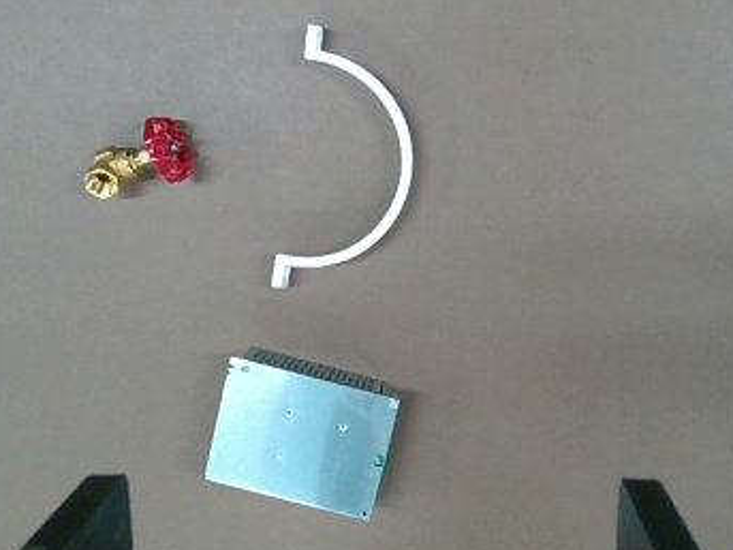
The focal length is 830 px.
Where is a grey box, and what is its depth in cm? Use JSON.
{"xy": [302, 426], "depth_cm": 62.0}
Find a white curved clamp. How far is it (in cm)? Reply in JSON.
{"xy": [317, 52], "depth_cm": 61.2}
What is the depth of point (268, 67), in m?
0.632
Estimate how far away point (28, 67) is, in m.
0.638
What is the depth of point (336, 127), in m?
0.634
